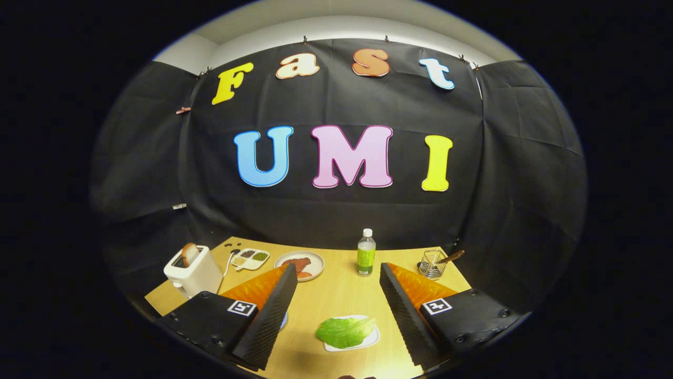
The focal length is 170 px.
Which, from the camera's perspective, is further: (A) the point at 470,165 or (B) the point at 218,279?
(A) the point at 470,165

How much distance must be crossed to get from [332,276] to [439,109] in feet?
3.454

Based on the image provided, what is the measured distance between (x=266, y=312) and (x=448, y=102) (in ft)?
3.740

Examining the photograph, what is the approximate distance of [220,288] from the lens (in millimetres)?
419

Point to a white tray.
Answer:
(370, 340)

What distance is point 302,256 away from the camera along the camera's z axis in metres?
0.687

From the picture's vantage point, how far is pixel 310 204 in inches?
31.33

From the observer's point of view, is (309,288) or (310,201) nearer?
(309,288)

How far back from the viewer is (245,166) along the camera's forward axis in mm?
774

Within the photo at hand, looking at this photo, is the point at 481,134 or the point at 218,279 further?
the point at 481,134

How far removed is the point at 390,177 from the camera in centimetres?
77.5

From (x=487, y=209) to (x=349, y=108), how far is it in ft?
3.148

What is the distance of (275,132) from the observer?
73.9cm

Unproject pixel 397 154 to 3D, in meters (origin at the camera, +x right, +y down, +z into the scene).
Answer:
(0.264, -0.225, 0.757)

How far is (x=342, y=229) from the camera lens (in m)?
0.816

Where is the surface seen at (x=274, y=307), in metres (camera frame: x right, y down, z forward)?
(-0.040, 0.076, 0.076)

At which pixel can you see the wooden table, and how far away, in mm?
(336, 300), 440 mm

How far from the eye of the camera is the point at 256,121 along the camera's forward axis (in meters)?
0.736

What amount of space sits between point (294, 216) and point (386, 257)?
1.582ft
